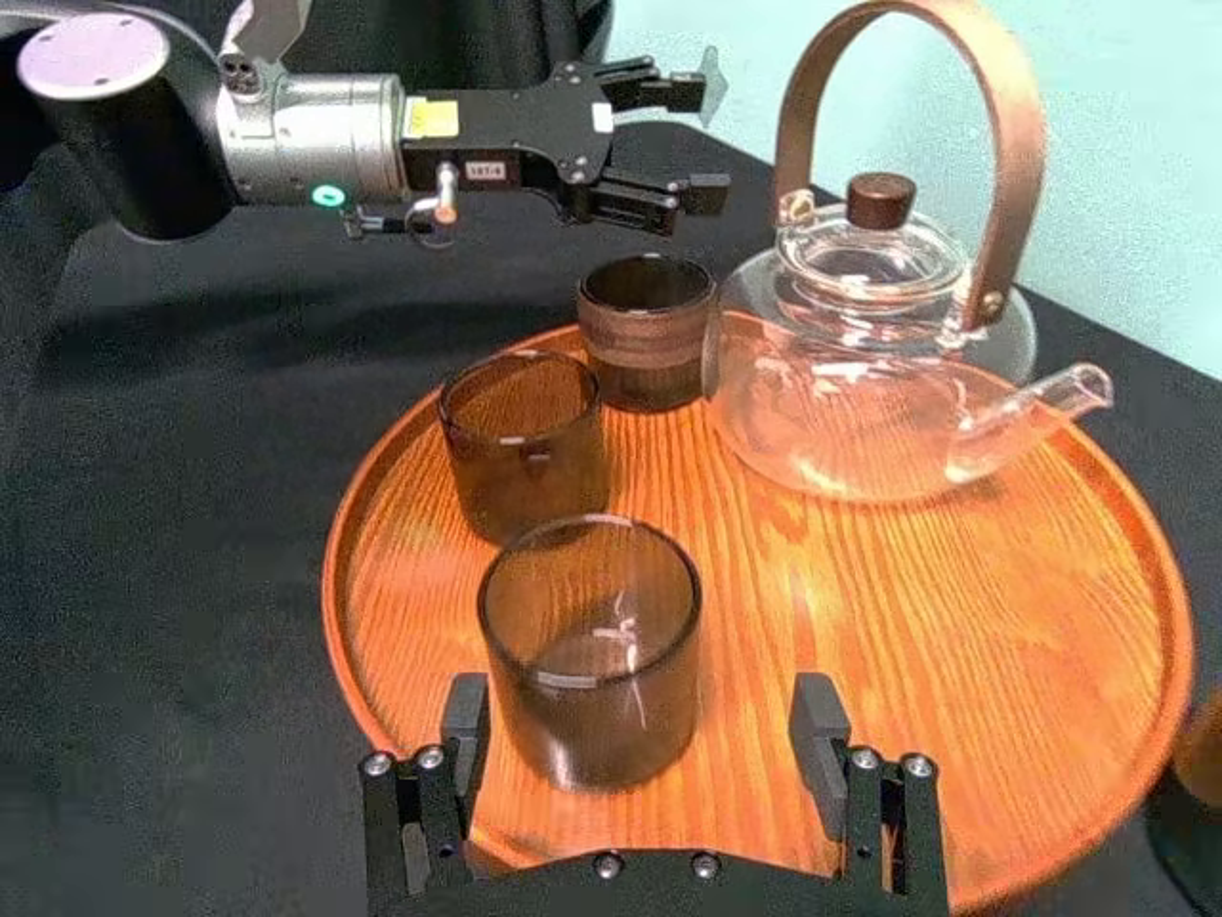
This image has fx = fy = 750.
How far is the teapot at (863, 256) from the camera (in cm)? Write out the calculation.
Physical size ≈ 13.2 cm
Endpoints: (721, 292), (1032, 214)
Size in pixels = √((1032 − 721)² + (292 − 214)²) = 321 px
Distance from the camera = focal length × physical size ÷ size in pixels = 750 × 13.2 ÷ 321 = 30.8 cm
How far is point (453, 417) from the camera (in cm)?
31.5
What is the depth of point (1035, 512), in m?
0.32
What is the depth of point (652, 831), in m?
0.22
